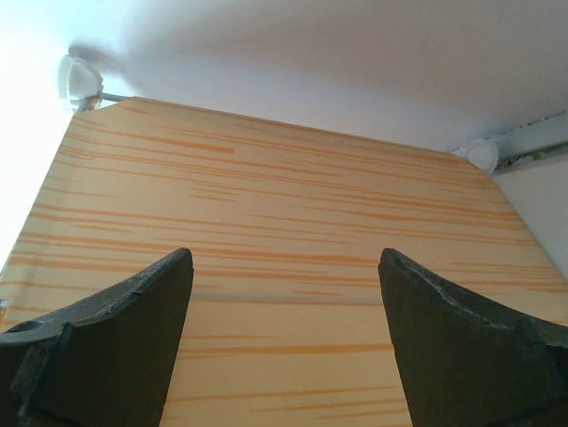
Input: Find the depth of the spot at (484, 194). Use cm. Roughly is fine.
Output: It's about 27 centimetres away.
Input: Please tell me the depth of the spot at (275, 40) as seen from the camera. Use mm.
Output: Estimated at 196 millimetres.
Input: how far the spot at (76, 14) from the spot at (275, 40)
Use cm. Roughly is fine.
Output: It comes to 10 centimetres.
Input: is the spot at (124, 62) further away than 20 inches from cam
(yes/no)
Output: no
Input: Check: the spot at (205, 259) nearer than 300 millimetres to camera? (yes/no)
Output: yes
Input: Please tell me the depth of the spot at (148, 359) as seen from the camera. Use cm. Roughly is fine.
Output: Looks like 10 centimetres.
